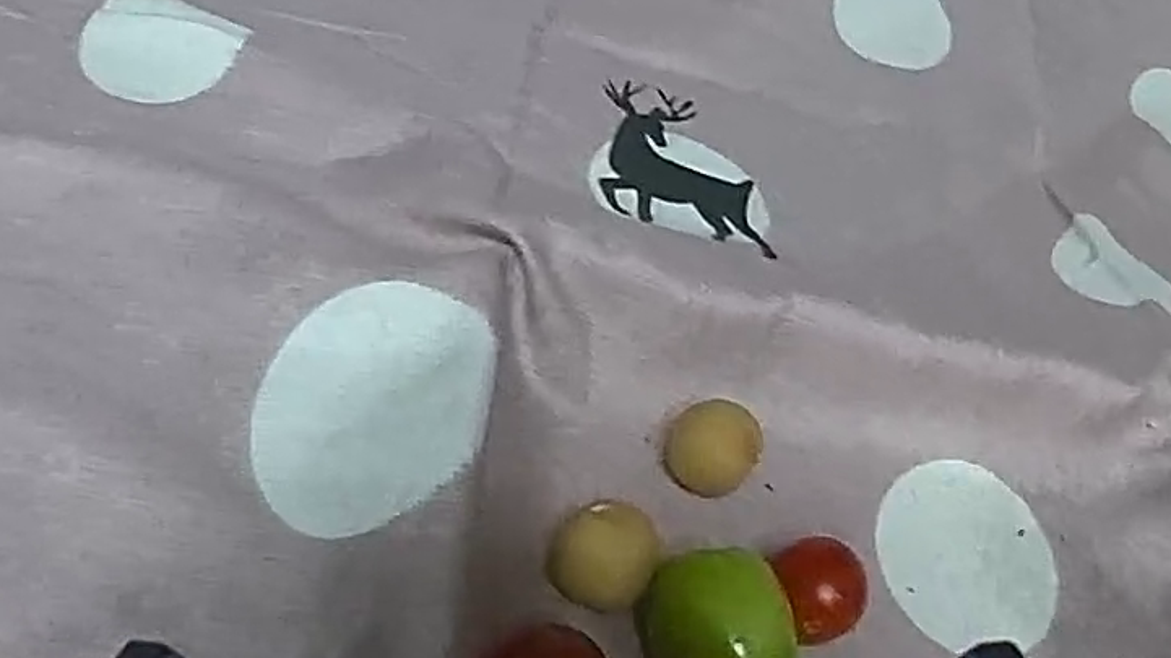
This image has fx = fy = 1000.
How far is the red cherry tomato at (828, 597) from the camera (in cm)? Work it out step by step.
Real size ≈ 2.6 cm
Opposite edges: (806, 537), (843, 635)
Size in the image = √((843 - 806)² + (635 - 537)²) = 105 px
Depth = focal length × real size / size in the image = 1000 × 2.6 / 105 = 24.8 cm
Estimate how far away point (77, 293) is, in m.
0.25
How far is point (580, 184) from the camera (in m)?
0.34
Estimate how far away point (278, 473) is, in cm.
23.4
